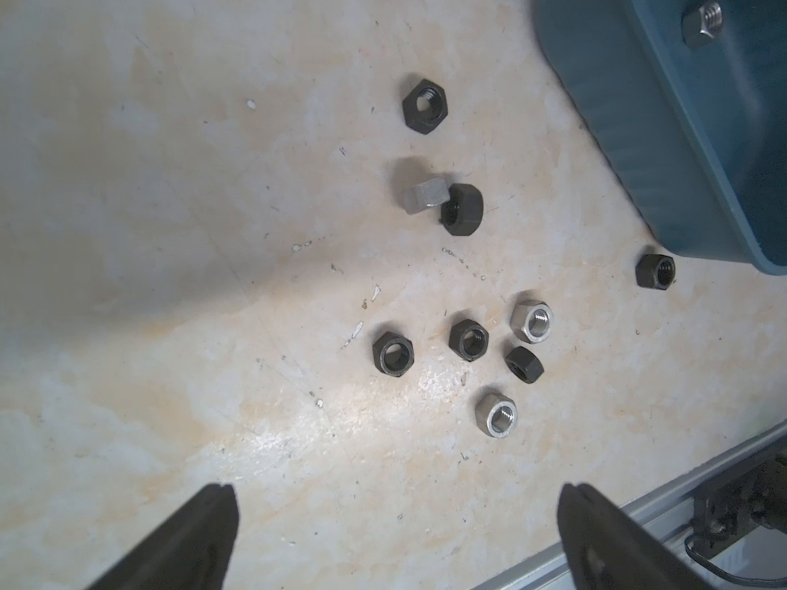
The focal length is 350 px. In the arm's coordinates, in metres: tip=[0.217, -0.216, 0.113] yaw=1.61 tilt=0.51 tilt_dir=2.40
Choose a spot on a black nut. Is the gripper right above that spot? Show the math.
Black nut: pixel (425, 105)
Spot straight below the gripper: (318, 373)
Gap right in the picture ~ 0.058 m
Gap up in the picture ~ 0.132 m
Picture right, in the arm's axes = (cos(yaw), sin(yaw)) = (cos(1.61), sin(1.61)) = (-0.039, 0.999)
Picture up, in the arm's axes = (-sin(yaw), cos(yaw)) = (-0.999, -0.039)
Move = gap right * picture right + gap up * picture up = 0.058 * (-0.039, 0.999) + 0.132 * (-0.999, -0.039) = (-0.134, 0.053) m
New position = tip + move = (0.217, -0.216) + (-0.134, 0.053) = (0.083, -0.163) m
Distance to move = sqrt((-0.134)**2 + 0.053**2) = 0.144 m
Lined up (within 0.02 m)? 0.144 >= 0.02, so no
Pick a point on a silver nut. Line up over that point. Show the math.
Silver nut: pixel (533, 314)
Spot straight below the gripper: (318, 373)
Gap right in the picture ~ 0.137 m
Gap up in the picture ~ 0.022 m
Picture right, in the arm's axes = (cos(yaw), sin(yaw)) = (cos(1.61), sin(1.61)) = (-0.039, 0.999)
Picture up, in the arm's axes = (-sin(yaw), cos(yaw)) = (-0.999, -0.039)
Move = gap right * picture right + gap up * picture up = 0.137 * (-0.039, 0.999) + 0.022 * (-0.999, -0.039) = (-0.027, 0.136) m
New position = tip + move = (0.217, -0.216) + (-0.027, 0.136) = (0.190, -0.080) m
Distance to move = sqrt((-0.027)**2 + 0.136**2) = 0.139 m
Lined up before moving (within 0.02 m)? 0.139 >= 0.02, so no
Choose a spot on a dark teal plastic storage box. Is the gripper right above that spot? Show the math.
Dark teal plastic storage box: pixel (735, 127)
Spot straight below the gripper: (318, 373)
Gap right in the picture ~ 0.319 m
Gap up in the picture ~ 0.148 m
Picture right, in the arm's axes = (cos(yaw), sin(yaw)) = (cos(1.61), sin(1.61)) = (-0.039, 0.999)
Picture up, in the arm's axes = (-sin(yaw), cos(yaw)) = (-0.999, -0.039)
Move = gap right * picture right + gap up * picture up = 0.319 * (-0.039, 0.999) + 0.148 * (-0.999, -0.039) = (-0.160, 0.313) m
New position = tip + move = (0.217, -0.216) + (-0.160, 0.313) = (0.057, 0.097) m
Distance to move = sqrt((-0.160)**2 + 0.313**2) = 0.352 m
Lined up (within 0.02 m)? 0.352 >= 0.02, so no
